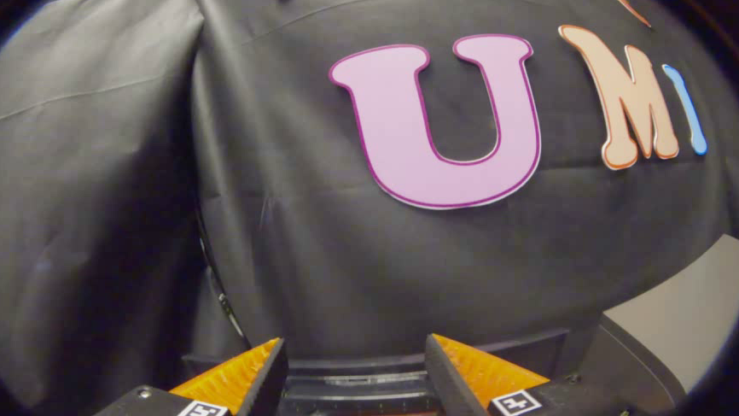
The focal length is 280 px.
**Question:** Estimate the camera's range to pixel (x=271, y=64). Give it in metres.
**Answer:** Its depth is about 0.410 m.

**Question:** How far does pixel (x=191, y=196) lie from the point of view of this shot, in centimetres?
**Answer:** I'd estimate 42.1 cm.

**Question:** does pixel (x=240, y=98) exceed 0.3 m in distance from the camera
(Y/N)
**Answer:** Y.

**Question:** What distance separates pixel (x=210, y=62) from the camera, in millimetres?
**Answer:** Looks like 397 mm.

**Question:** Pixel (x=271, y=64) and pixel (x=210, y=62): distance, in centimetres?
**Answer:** Close to 13.1 cm.

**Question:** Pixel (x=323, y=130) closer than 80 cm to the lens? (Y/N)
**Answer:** Y.

